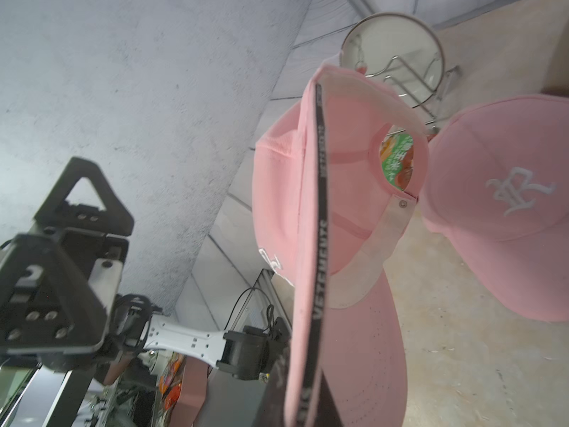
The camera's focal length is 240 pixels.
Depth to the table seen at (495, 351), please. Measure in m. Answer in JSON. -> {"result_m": 0.235}
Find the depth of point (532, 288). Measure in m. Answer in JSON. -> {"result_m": 0.228}
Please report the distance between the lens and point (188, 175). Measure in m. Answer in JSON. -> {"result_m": 0.780}
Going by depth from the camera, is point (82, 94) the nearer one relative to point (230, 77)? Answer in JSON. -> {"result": true}
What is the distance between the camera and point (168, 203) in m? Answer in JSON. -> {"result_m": 0.766}
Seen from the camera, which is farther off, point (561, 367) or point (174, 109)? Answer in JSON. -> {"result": "point (174, 109)"}
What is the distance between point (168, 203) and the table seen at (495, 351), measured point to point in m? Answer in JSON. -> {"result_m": 0.807}
